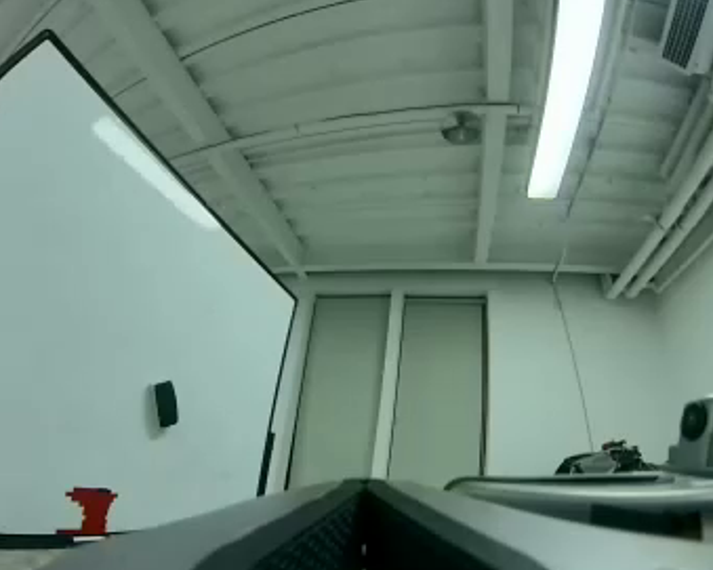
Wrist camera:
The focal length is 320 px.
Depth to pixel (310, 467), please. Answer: Looks like 208.3 cm.
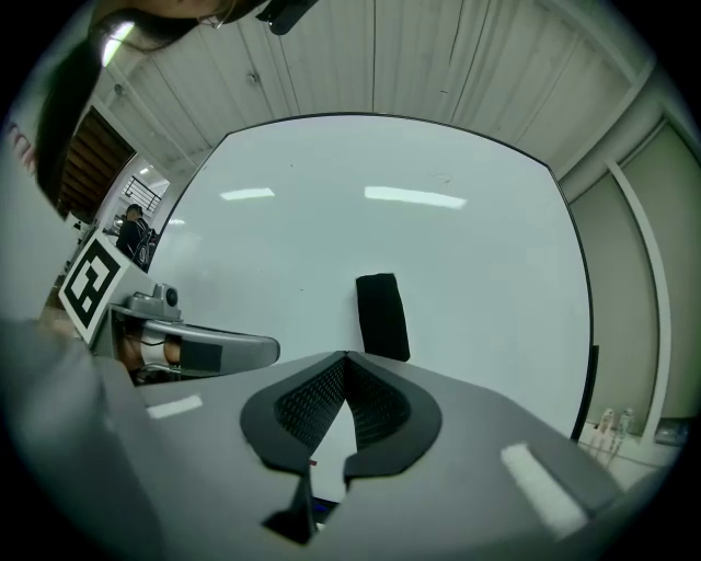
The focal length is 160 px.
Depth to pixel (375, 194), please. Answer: Looks like 26.7 cm.
